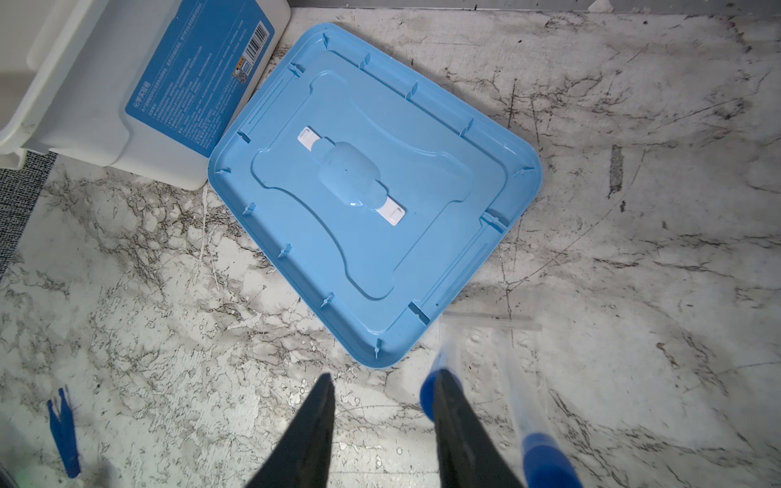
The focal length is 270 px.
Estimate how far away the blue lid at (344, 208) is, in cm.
27.4
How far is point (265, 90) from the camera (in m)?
0.353
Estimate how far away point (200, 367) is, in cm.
31.7
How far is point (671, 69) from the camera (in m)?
0.239
